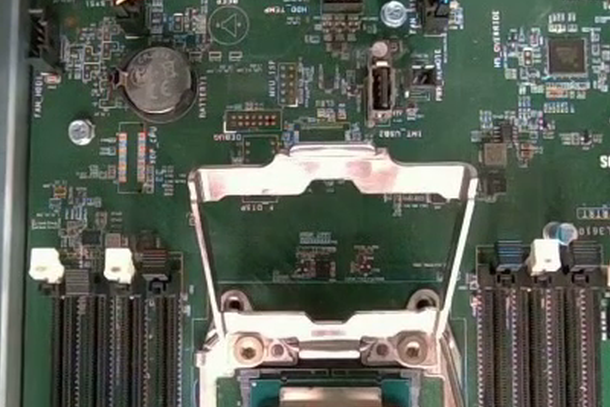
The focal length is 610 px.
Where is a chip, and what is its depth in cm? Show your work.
Pixel: (565, 51)
Edges: (548, 57), (586, 57)
Apparent size = 586 - 548 = 38 px
Physical size ≈ 1.1 cm
Depth = focal length * physical size / apparent size = 610 * 1.1 / 38 = 17.7 cm
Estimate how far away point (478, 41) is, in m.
0.18
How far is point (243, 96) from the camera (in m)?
0.18
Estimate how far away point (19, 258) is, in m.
0.18
